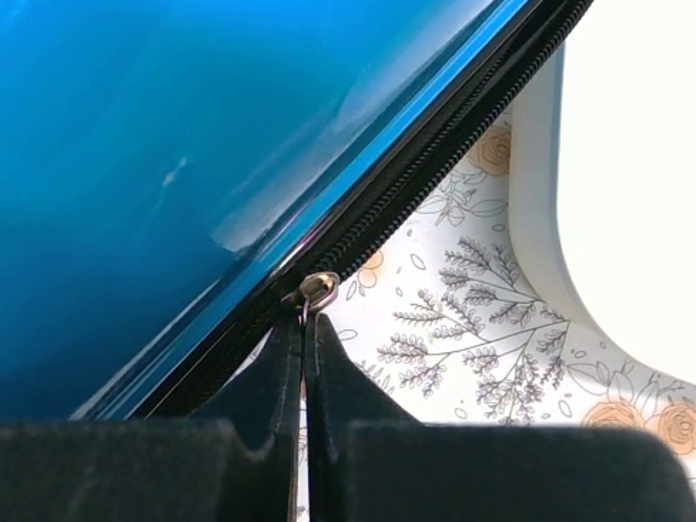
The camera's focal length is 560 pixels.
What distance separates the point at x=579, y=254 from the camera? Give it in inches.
about 8.2 inches
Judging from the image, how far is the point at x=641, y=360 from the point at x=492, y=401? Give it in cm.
about 8.7 centimeters
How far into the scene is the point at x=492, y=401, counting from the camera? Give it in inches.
about 11.1 inches
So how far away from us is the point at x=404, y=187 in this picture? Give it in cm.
about 13.6 centimeters
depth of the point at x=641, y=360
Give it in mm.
about 210 millimeters
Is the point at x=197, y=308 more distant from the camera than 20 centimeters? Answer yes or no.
no
